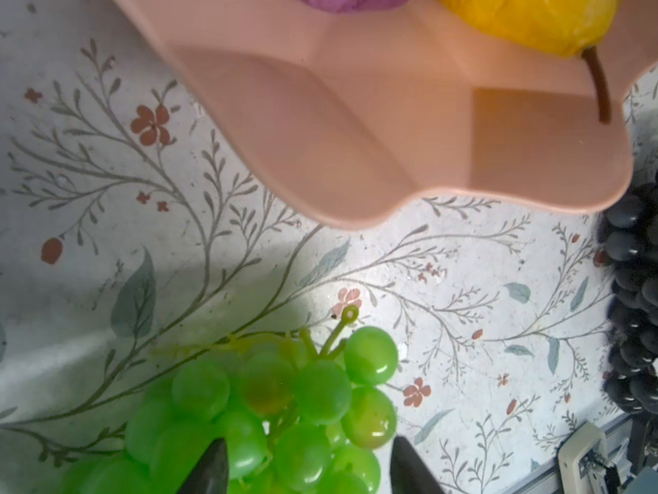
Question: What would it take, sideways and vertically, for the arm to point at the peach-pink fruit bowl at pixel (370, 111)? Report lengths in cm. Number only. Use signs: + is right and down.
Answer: (2.1, -7.7)

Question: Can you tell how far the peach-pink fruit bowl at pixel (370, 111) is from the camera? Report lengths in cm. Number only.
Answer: 10.6

